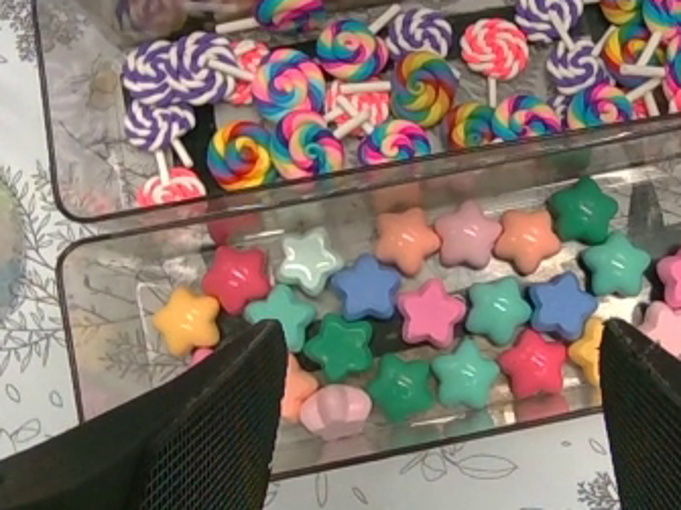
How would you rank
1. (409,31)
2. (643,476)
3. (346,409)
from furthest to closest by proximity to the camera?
1. (409,31)
2. (346,409)
3. (643,476)

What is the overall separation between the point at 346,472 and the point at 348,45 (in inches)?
6.07

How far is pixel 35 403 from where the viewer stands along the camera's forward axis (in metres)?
0.300

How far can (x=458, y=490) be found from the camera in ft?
0.922

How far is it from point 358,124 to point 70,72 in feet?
0.319

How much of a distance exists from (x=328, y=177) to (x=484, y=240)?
0.069 metres

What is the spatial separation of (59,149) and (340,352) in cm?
10.8

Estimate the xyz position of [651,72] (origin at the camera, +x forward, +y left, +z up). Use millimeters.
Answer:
(272, -111, 65)

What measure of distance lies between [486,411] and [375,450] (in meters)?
0.046

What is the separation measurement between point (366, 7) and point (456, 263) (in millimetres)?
105

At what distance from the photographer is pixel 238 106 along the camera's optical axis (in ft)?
0.994

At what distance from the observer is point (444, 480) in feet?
0.925

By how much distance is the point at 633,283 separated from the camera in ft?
0.890

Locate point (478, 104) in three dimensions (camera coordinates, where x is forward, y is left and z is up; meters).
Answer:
(0.290, -0.051, 0.055)

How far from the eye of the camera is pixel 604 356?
140 millimetres

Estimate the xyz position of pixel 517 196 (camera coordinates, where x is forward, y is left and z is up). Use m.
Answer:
(0.287, -0.065, 0.022)

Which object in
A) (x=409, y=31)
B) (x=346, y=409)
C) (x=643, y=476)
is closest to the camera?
(x=643, y=476)

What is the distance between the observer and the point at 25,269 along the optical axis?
306mm

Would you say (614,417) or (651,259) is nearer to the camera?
(614,417)

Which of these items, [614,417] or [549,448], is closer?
[614,417]

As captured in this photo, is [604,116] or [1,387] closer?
[604,116]

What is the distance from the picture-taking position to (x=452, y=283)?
0.942ft

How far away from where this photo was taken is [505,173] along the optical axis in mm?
255
